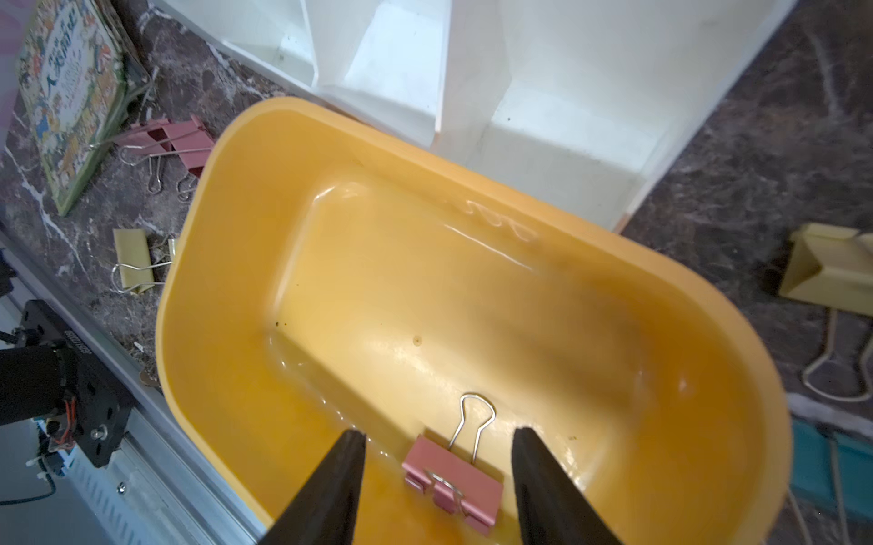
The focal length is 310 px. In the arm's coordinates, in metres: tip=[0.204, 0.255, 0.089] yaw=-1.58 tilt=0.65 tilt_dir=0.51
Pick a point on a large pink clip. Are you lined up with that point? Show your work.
Large pink clip: pixel (468, 492)
Going straight down, the gripper lands at: (484, 386)
Gap right in the picture: about -0.006 m
Gap up in the picture: about -0.046 m
Picture right, in the arm's axes = (cos(yaw), sin(yaw)) = (cos(-1.58), sin(-1.58)) = (-0.009, -1.000)
Picture up, in the arm's axes = (-sin(yaw), cos(yaw)) = (1.000, -0.009)
Move = gap right * picture right + gap up * picture up = -0.006 * (-0.009, -1.000) + (-0.046) * (1.000, -0.009) = (-0.046, 0.006) m
Target = tip + move = (0.204, 0.255) + (-0.046, 0.006) = (0.158, 0.261) m
Distance to move = sqrt((-0.046)^2 + 0.006^2) = 0.046 m
Lined up (within 0.02 m)? 0.046 >= 0.02, so no
